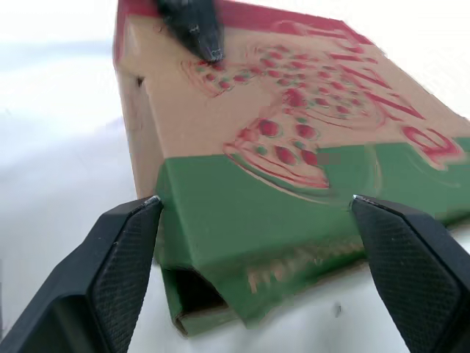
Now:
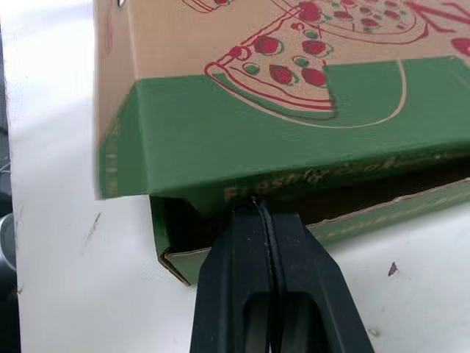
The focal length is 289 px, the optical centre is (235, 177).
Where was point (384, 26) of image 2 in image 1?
[353, 113]
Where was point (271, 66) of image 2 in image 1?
[276, 148]
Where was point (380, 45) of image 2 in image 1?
[353, 130]
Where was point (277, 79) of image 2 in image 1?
[282, 160]
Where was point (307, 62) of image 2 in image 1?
[303, 145]
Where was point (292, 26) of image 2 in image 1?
[285, 111]
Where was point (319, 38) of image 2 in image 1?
[308, 123]
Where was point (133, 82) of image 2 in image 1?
[162, 161]
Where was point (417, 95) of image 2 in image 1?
[388, 175]
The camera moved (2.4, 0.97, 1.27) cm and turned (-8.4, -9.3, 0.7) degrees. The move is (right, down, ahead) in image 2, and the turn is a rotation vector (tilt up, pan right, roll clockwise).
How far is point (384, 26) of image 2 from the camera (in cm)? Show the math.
Match in image 1: (353, 113)
Lens distortion: small
Corrected for the turn = (353, 113) rotated by (8.4, 9.3, -0.7) degrees = (419, 57)
Parallax in x = 419 - 384 = 35 px
Pixels from centre = 419 - 235 = 184 px
Depth = (focal length · move right - pixels from centre · move ahead) / parallax = (289 · 2.4 - 184 · 1.27) / 35 = (693.6 - 233.68) / 35 = 459.92 / 35 = 13.1 cm
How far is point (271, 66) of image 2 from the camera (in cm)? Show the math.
Match in image 1: (276, 148)
Lens distortion: small
Corrected for the turn = (276, 148) rotated by (8.4, 9.3, -0.7) degrees = (327, 101)
Parallax in x = 327 - 271 = 56 px
Pixels from centre = 327 - 235 = 92 px
Depth = (focal length · move right - pixels from centre · move ahead) / parallax = (289 · 2.4 - 92 · 1.27) / 56 = (693.6 - 116.84) / 56 = 576.76 / 56 = 10.3 cm
